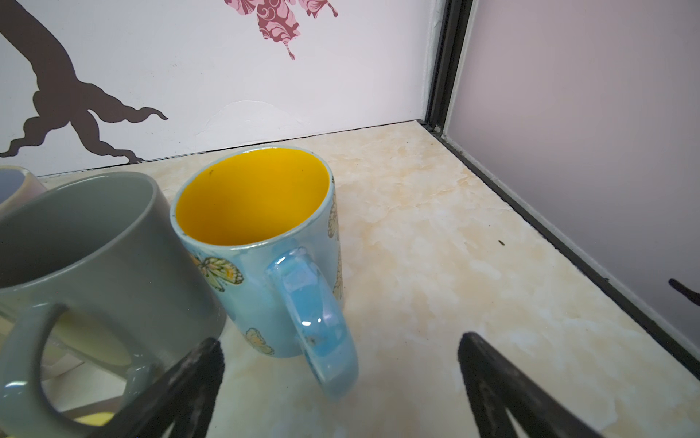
Prompt: Is the distance from the camera to the point at (x=199, y=45) greater than the distance to the point at (x=609, y=146)?
Response: yes

Prompt: Is the distance from the camera to the side walls @ (x=587, y=152) greater than the distance to the grey mug @ (x=113, y=243)?
Response: yes

Prompt: Is the distance from the camera to the point at (x=100, y=397) greater than the distance to the point at (x=484, y=422)?
Response: yes

Prompt: Is the distance from the camera to the point at (x=158, y=242) greater than the distance to the point at (x=497, y=83)?
Response: no

